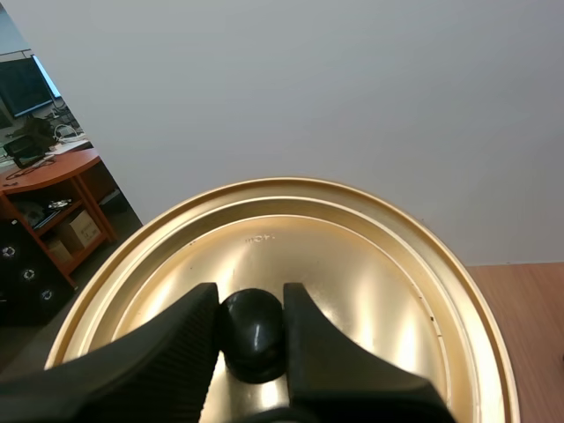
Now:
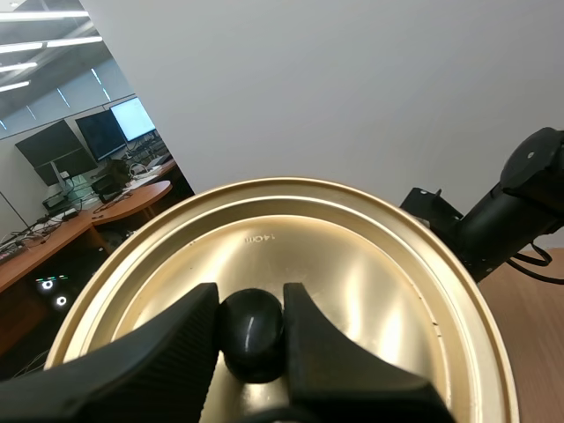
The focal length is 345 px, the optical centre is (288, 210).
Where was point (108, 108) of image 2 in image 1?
[30, 56]
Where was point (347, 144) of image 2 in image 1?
[300, 137]
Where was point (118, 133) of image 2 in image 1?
[43, 87]
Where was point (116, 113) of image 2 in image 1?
[41, 63]
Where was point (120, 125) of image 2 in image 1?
[44, 78]
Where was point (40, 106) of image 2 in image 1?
out of view
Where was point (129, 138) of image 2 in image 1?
[55, 95]
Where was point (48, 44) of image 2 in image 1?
out of view
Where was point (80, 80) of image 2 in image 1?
out of view
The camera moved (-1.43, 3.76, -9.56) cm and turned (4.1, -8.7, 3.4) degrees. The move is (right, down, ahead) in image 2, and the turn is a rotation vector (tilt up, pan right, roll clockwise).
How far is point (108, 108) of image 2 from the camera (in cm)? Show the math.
In image 1: (30, 56)
Lens distortion: small
Without the rotation = (30, 56) rotated by (-4.1, 8.7, -3.4) degrees = (102, 109)
Disparity in x = 102 − 108 = -6 px, too small to triangulate
Depth by eye ≈ 319.8 cm
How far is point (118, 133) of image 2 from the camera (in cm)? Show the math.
In image 1: (43, 87)
Lens distortion: small
Without the rotation = (43, 87) rotated by (-4.1, 8.7, -3.4) degrees = (113, 135)
Disparity in x = 113 − 118 = -5 px, too small to triangulate
Depth by eye ≈ 320.3 cm
